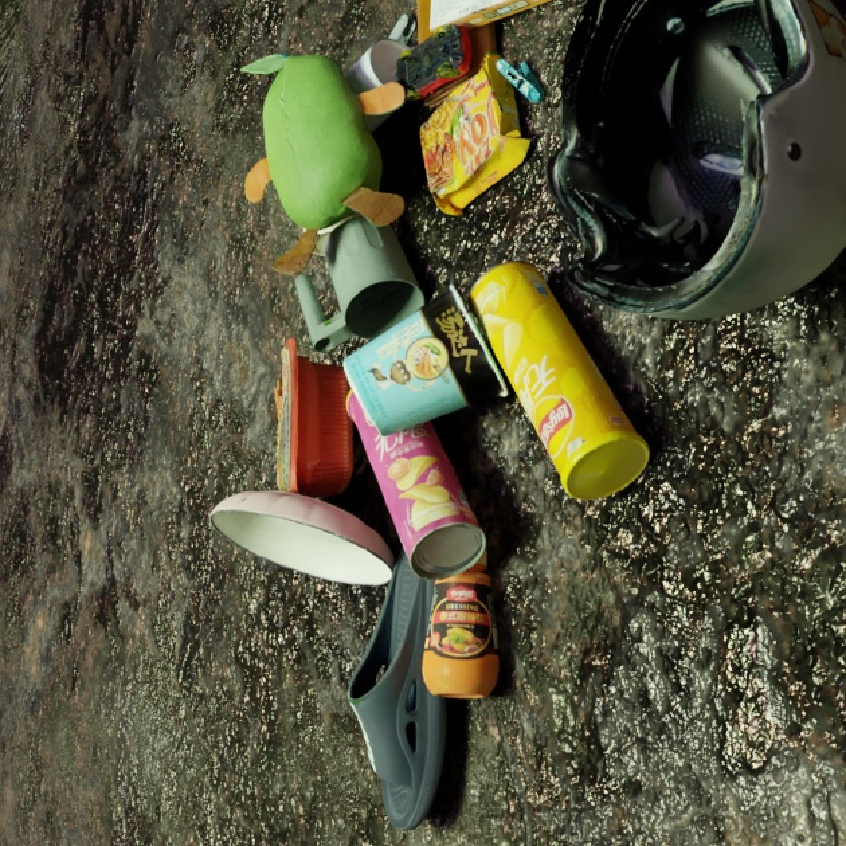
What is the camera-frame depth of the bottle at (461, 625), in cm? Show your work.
Edges: (485, 552), (485, 697)
Real span across the line of sight ≈ 12.8 cm
Span in pixels = 697 − 552 = 145 px
Focal length ≈ 1230 px
Distance from the camera = focal length × real span / span in pixels = 1230 × 12.8 / 145 = 108.6 cm
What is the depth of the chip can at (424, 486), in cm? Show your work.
Edges: (351, 392), (436, 579)
Real span across the line of sight ≈ 18.7 cm
Span in pixels = √((436 − 351)² + (579 − 392)²) = 205 px
Distance from the camera = focal length × real span / span in pixels = 1230 × 18.7 / 205 = 112.2 cm
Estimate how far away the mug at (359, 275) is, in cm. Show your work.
Edges: (300, 306), (406, 258)
Real span across the line of sight ≈ 11.8 cm
Span in pixels = √((406 − 300)² + (306 − 258)²) = 116 px
Distance from the camera = focal length × real span / span in pixels = 1230 × 11.8 / 116 = 125.1 cm
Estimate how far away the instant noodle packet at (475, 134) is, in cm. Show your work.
Edges: (492, 53), (446, 214)
Real span across the line of sight ≈ 15.8 cm
Span in pixels = √((492 − 446)² + (214 − 53)²) = 167 px
Distance from the camera = focal length × real span / span in pixels = 1230 × 15.8 / 167 = 116.4 cm
